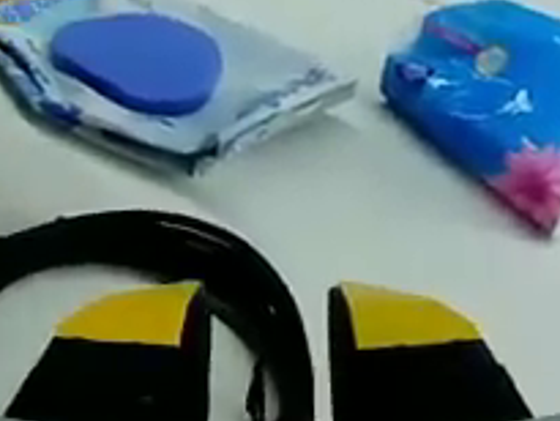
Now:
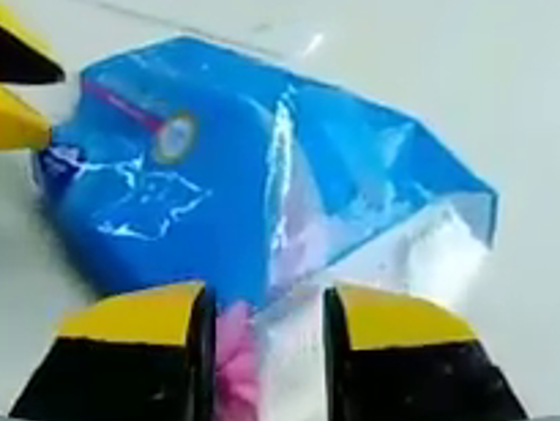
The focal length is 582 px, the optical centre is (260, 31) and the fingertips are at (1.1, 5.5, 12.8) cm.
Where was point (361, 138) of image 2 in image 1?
out of view
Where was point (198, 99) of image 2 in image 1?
[508, 35]
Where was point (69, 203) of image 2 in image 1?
[425, 98]
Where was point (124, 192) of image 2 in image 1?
[466, 90]
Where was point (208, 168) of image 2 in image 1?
[523, 74]
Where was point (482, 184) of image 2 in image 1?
out of view
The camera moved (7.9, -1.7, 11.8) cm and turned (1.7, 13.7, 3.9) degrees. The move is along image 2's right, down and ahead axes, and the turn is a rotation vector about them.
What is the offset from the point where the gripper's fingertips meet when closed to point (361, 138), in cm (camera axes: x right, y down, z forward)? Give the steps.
Same point in image 1: out of view, so can't triangulate
Depth ≈ 16.2 cm
Right of the camera = (x - centre x) × depth / focal length = (361 - 260) × 16.2 / 582 = 2.8 cm
Down from the camera = (y - centre y) × depth / focal length = (138 - 31) × 16.2 / 582 = 3.0 cm
Offset = (right, down, depth) - fingertips = (2.8, 3.0, 16.2) - (1.1, 5.5, 12.8) = (1.7, -2.5, 3.4) cm
Between the fingers? no
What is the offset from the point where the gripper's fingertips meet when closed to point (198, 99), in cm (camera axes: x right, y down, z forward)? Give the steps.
Same point in image 1: (508, 35)
Lens distortion: too large to triangulate
Depth ≈ 18.1 cm
Right of the camera = (x - centre x) × depth / focal length = (198 - 260) × 18.1 / 582 = -1.9 cm
Down from the camera = (y - centre y) × depth / focal length = (99 - 31) × 18.1 / 582 = 2.1 cm
Offset = (right, down, depth) - fingertips = (-1.9, 2.1, 18.1) - (1.1, 5.5, 12.8) = (-3.0, -3.4, 5.3) cm
Between the fingers? no
